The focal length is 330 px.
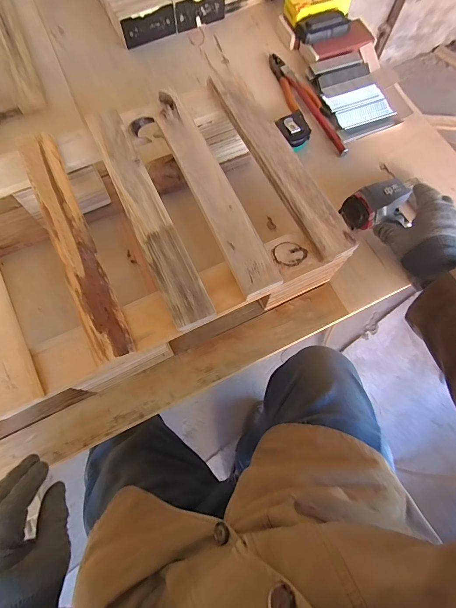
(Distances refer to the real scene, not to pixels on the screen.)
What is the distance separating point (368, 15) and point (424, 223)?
121.1cm

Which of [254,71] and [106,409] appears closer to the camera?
[106,409]

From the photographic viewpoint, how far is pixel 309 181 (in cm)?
44.2

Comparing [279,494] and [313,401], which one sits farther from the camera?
[313,401]

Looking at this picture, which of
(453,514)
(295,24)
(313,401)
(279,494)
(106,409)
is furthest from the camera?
(453,514)

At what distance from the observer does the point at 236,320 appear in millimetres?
499

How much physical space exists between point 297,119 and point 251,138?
209 millimetres

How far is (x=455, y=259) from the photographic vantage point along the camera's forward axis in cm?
40.1

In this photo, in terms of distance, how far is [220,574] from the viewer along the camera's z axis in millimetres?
254

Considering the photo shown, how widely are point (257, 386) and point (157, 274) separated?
751 mm

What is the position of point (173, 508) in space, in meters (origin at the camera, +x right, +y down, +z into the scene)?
(-0.070, 0.262, 0.417)

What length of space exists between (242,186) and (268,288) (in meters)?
0.290

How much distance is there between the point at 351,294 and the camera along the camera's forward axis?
1.754ft

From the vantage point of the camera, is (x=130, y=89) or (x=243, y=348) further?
(x=130, y=89)

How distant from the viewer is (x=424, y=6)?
1230 mm

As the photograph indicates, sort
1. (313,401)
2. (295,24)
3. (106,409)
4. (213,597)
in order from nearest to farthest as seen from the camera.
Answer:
(213,597) < (106,409) < (313,401) < (295,24)

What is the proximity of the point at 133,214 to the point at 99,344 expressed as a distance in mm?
170

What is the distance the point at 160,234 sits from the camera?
1.345ft

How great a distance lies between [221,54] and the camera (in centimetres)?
70.7

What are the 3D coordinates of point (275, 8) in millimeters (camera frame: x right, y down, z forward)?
(108, -669, 739)

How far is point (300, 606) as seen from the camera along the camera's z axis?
198 mm

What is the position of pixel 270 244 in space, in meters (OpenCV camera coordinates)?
(0.058, -0.080, 0.442)

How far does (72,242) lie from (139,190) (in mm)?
109
